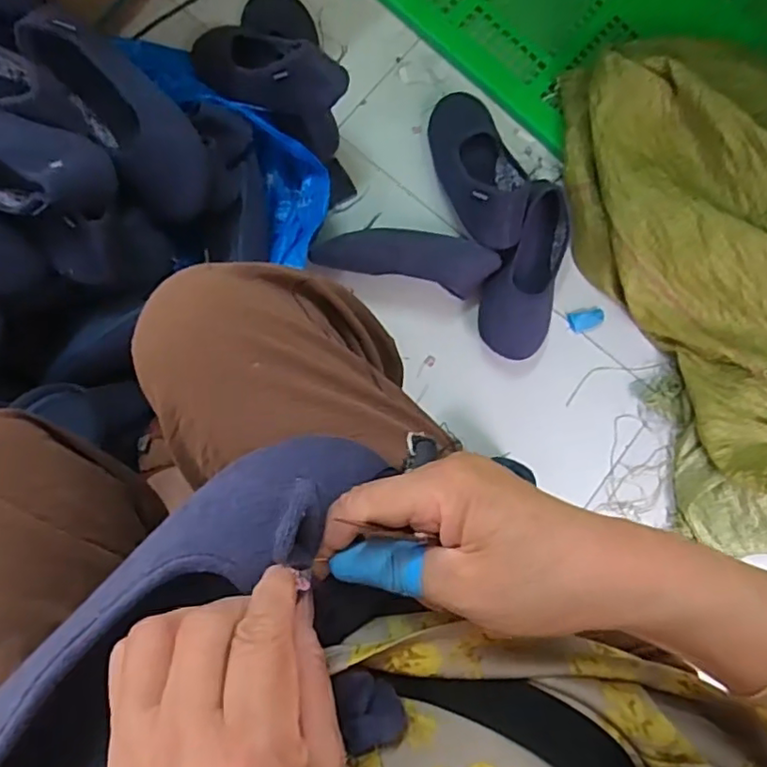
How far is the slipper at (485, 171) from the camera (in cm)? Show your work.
Edge pixels: (439, 99), (517, 243)
Actual size across the view: about 22.3 cm
Apparent size = sqrt((517 - 439)^2 + (243 - 99)^2) = 164 px
Focal length: about 600 px
Depth = focal length * actual size / apparent size = 600 * 22.3 / 164 = 81.6 cm
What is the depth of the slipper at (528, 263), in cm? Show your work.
Edge pixels: (544, 180), (504, 358)
Actual size across the view: about 24.7 cm
Apparent size = sqrt((544 - 504)^2 + (358 - 180)^2) = 182 px
Depth = focal length * actual size / apparent size = 600 * 24.7 / 182 = 81.4 cm
